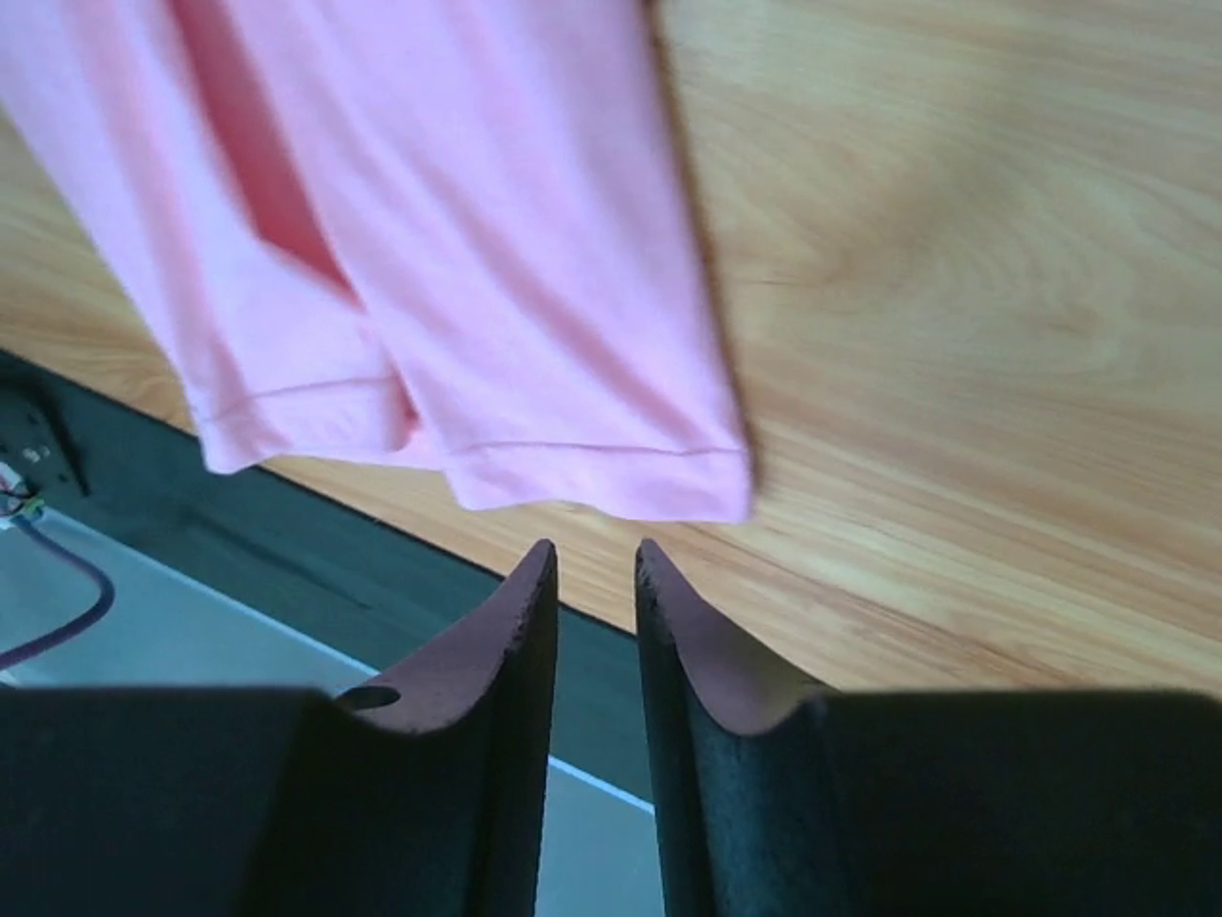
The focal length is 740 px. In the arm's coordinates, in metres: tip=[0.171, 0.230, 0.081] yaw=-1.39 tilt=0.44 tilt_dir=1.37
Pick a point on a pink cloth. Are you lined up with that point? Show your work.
Pink cloth: pixel (392, 224)
Spot straight below the gripper: (695, 390)
Offset right in the picture ≈ -0.089 m
Offset up in the picture ≈ 0.030 m
Picture right, in the arm's axes = (cos(yaw), sin(yaw)) = (cos(-1.39), sin(-1.39)) = (0.180, -0.984)
Picture up, in the arm's axes = (-sin(yaw), cos(yaw)) = (0.984, 0.180)
Move = offset right × picture right + offset up × picture up = -0.089 × (0.180, -0.984) + 0.030 × (0.984, 0.180) = (0.013, 0.093) m
Goal = tip + move = (0.171, 0.230) + (0.013, 0.093) = (0.184, 0.323) m
Distance to move = √(0.013² + 0.093²) = 0.094 m
Lined up (within 0.02 m)? 0.094 ≥ 0.02, so no
